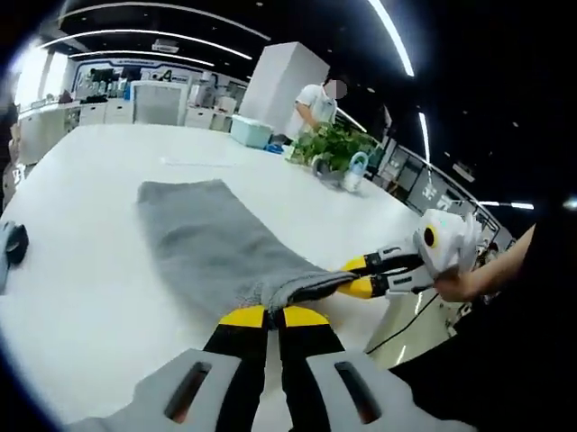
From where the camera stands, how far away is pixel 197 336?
0.146m

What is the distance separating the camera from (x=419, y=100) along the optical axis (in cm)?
239.6

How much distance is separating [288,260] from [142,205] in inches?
9.97

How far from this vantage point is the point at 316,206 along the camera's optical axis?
0.550m

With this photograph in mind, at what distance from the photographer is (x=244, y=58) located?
3977 mm

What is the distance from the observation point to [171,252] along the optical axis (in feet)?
0.680

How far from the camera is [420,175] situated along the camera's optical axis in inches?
206.09

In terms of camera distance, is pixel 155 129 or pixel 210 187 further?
pixel 155 129

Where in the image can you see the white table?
[81,297]

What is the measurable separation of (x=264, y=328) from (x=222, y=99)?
3.774m

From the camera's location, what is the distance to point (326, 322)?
0.081 meters

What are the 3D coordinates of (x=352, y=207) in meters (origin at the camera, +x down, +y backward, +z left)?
(-0.043, -0.701, -0.284)

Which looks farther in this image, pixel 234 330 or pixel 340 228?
pixel 340 228

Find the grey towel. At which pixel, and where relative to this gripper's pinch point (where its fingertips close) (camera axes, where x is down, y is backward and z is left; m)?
(207, 243), offset (-0.017, -0.117, 0.093)

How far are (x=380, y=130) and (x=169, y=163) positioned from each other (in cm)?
217.1

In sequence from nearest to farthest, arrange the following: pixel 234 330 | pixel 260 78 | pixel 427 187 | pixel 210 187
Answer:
pixel 234 330 < pixel 210 187 < pixel 260 78 < pixel 427 187

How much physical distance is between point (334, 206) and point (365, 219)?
0.139 meters

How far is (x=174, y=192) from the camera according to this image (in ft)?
0.984

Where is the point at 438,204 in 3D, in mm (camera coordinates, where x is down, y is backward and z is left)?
(-471, -4820, -5424)
